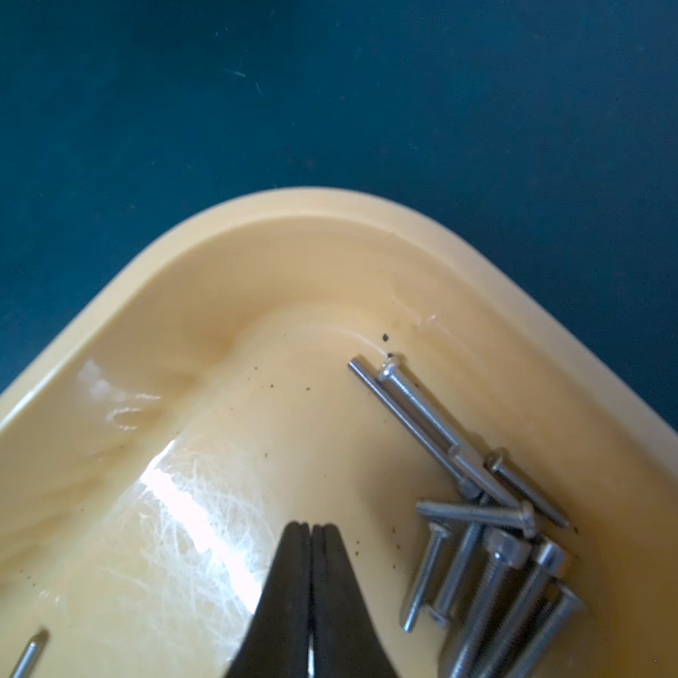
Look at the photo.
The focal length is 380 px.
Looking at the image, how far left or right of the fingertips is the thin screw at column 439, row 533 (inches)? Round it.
right by 2 in
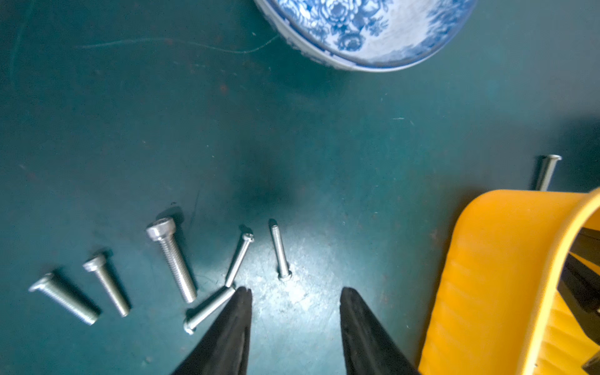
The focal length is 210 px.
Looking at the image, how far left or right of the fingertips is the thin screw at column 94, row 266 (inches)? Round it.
left by 4 in
